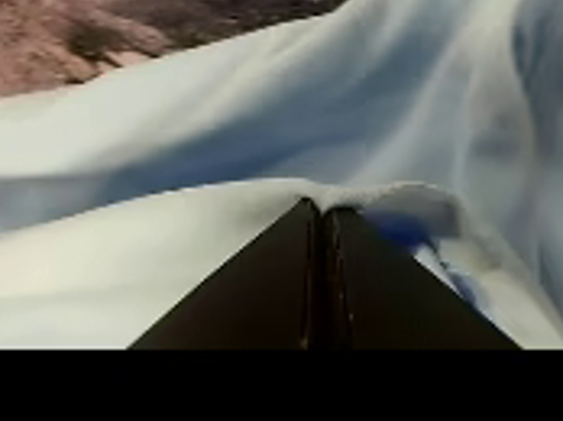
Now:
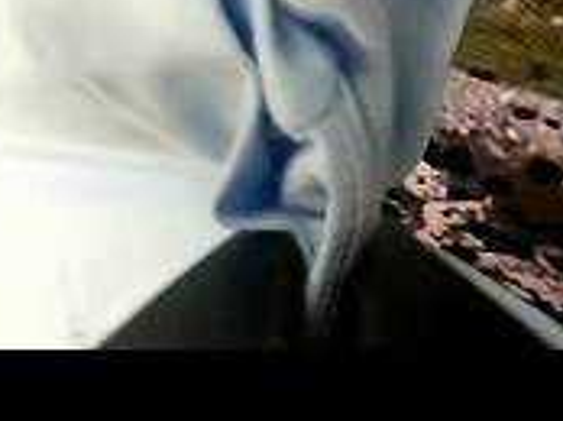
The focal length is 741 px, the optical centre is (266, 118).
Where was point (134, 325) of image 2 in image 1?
on the gripper
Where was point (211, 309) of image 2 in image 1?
on the gripper
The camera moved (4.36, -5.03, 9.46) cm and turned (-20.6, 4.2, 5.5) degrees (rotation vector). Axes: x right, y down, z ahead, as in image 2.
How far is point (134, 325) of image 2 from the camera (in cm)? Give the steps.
Same point in image 1: it moves with the camera, so can't triangulate
Estimated depth: about 10.7 cm
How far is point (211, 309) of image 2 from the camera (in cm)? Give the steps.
Same point in image 1: it moves with the camera, so can't triangulate
Estimated depth: about 11.3 cm
